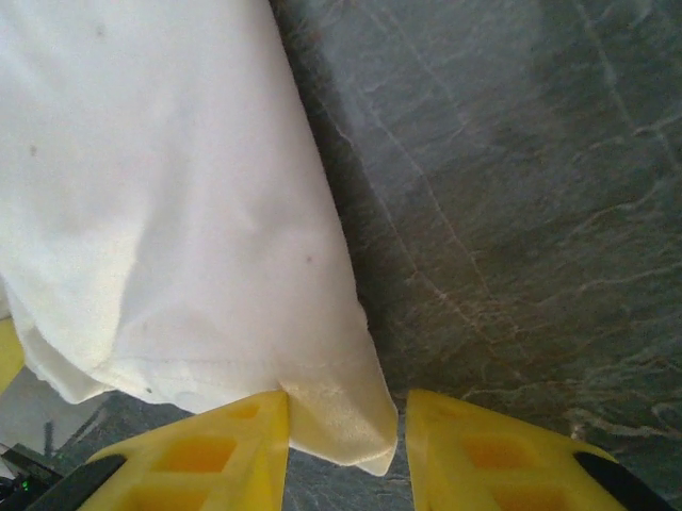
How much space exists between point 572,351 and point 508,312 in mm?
12

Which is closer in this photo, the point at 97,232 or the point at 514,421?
the point at 514,421

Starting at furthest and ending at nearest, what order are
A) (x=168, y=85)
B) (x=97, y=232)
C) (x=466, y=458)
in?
(x=97, y=232), (x=168, y=85), (x=466, y=458)

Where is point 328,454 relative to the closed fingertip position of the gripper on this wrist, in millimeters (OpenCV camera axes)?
(-4, 12, 3)

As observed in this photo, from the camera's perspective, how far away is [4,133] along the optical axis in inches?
5.34

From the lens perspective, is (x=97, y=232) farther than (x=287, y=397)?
Yes

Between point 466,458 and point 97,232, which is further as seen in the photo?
point 97,232

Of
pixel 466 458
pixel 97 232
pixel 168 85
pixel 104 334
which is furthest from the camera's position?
pixel 104 334

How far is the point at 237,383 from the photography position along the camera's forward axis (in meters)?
0.11

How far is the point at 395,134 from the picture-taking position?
2.70 inches

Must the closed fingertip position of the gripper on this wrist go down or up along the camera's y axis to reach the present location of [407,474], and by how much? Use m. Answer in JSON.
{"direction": "down", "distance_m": 0.023}

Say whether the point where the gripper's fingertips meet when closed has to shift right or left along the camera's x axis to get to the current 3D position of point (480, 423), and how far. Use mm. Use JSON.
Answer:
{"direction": "right", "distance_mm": 23}

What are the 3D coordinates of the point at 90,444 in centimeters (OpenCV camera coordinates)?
(-16.4, 12.3, 26.4)

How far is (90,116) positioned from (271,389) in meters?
0.08

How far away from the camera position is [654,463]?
0.07 meters

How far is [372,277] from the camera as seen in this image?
0.09 metres

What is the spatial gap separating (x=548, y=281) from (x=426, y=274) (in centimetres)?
2.1

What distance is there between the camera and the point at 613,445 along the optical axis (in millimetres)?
74

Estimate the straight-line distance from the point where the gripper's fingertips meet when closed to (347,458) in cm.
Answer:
1.2

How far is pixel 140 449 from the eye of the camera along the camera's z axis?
0.07 m

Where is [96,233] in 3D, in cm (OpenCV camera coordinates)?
(-7.3, -0.5, 12.1)

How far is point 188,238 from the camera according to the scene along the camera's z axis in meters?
0.10

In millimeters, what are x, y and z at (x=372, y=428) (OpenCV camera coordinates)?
(6, 38, 89)

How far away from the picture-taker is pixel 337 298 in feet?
0.27

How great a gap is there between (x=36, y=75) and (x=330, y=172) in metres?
0.09

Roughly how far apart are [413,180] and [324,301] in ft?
0.10

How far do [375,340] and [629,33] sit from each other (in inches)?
2.72
